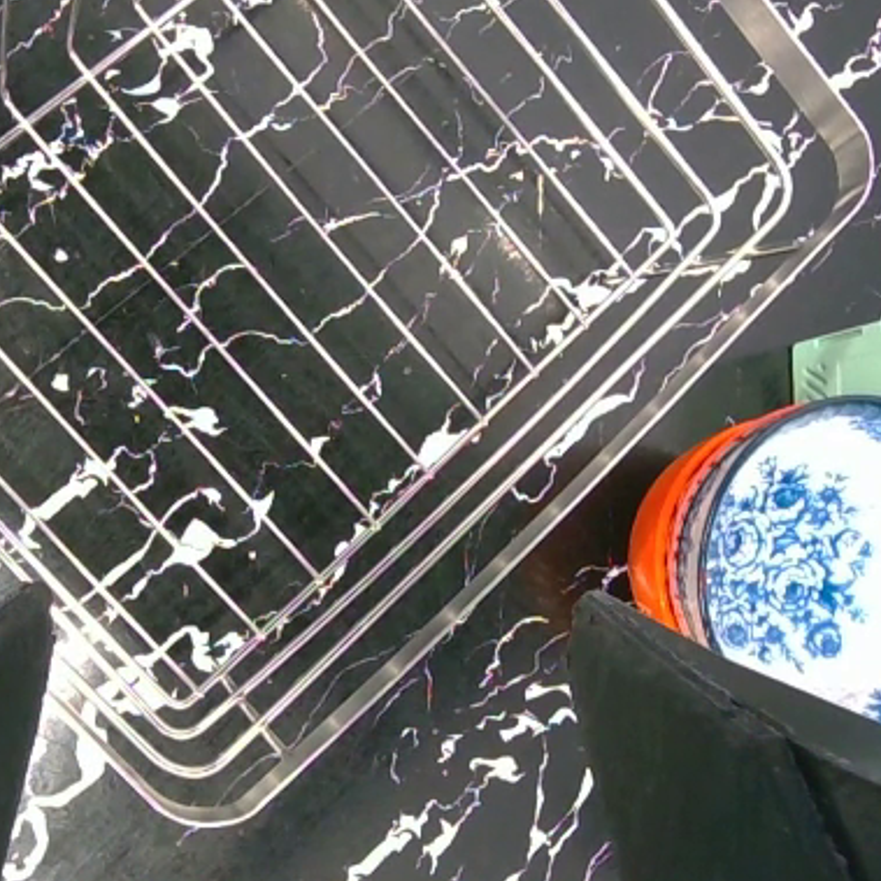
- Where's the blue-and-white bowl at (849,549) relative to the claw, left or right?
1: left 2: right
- 2
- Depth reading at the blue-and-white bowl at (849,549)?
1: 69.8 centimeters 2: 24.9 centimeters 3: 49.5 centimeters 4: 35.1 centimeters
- 4
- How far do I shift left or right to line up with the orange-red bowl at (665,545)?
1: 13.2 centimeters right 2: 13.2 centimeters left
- 1
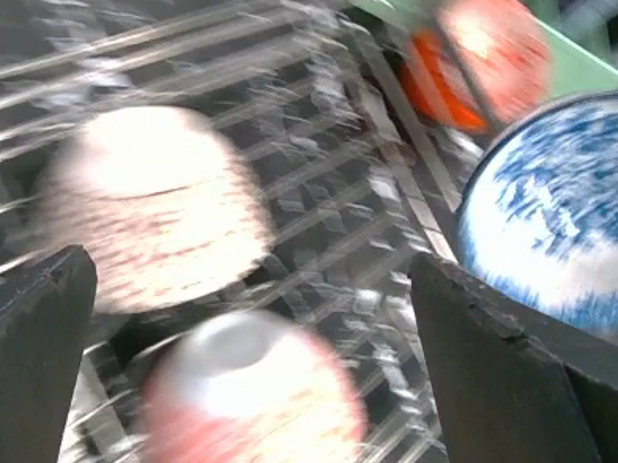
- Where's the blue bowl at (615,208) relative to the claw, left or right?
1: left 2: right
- 2
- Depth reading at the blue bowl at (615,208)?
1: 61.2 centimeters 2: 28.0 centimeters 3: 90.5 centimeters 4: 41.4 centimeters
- 2
